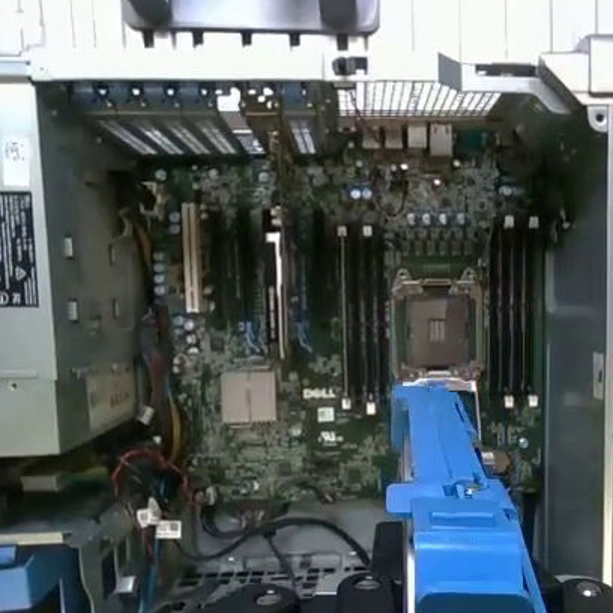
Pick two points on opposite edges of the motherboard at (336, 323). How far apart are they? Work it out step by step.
True span ≈ 30.8 cm
Opposite edges: (174, 336), (541, 307)
Span in the image = √((541 - 174)² + (336 - 307)²) = 368 px
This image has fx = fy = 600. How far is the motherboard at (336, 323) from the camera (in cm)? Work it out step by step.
Distance from the camera = focal length · true span / span in the image = 600 · 30.8 / 368 = 50.2 cm
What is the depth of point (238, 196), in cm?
48.4
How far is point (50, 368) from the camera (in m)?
0.343
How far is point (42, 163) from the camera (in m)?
0.331
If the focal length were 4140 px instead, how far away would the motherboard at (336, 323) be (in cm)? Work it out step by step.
Distance from the camera = focal length · true span / span in the image = 4140 · 30.8 / 368 = 346.5 cm
